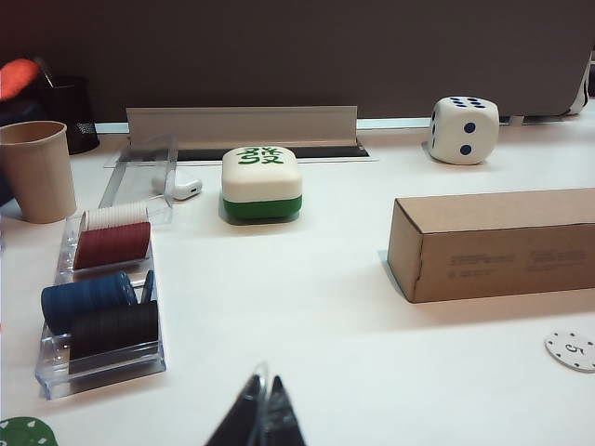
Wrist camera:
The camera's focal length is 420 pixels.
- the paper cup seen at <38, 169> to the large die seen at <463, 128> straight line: 52.5 centimeters
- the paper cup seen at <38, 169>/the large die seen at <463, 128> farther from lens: The large die
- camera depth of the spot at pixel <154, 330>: 27.5 centimeters
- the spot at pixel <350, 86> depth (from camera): 71.1 centimeters
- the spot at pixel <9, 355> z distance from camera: 29.8 centimeters
